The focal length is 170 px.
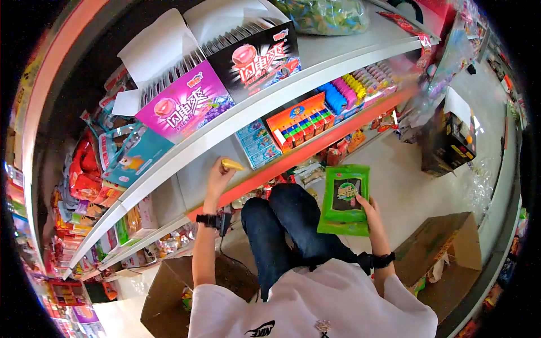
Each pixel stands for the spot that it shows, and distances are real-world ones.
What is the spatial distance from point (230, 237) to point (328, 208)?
706 mm

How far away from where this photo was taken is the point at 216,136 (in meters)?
0.31

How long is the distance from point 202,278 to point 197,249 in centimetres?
8.1

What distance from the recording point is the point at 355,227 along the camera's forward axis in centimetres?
40.5

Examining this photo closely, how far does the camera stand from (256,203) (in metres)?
0.60

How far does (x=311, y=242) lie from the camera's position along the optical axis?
50.8cm

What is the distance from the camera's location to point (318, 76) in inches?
11.35

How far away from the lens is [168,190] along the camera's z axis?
2.060ft

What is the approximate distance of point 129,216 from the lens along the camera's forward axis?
1.854 feet

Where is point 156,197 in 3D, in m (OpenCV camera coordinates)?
(-0.486, 0.121, 0.621)

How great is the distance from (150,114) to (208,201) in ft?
0.95

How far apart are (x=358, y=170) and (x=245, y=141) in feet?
1.25

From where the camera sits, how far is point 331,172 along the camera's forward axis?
0.48 meters

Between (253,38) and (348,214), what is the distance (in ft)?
1.42

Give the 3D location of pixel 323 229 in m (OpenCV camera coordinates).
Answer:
(0.146, 0.163, 0.437)

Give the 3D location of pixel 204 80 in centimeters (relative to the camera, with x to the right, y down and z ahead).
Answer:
(-9.4, -12.9, 21.5)

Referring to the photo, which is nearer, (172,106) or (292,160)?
(172,106)

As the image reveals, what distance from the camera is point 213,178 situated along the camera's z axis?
47.9cm

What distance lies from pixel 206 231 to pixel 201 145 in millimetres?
240
